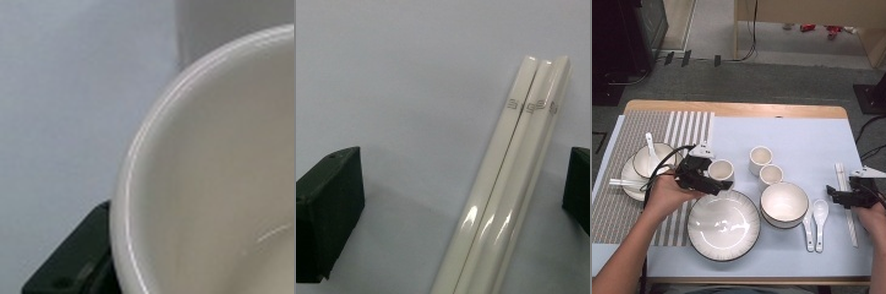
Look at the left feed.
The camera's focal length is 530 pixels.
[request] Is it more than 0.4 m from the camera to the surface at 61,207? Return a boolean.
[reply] False
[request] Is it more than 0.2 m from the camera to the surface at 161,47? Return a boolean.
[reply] True
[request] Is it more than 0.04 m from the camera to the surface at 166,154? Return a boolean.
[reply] True
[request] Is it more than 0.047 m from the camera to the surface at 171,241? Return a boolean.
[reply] True
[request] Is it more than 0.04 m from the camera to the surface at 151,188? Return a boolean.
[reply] True
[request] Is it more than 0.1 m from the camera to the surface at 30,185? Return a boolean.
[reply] True
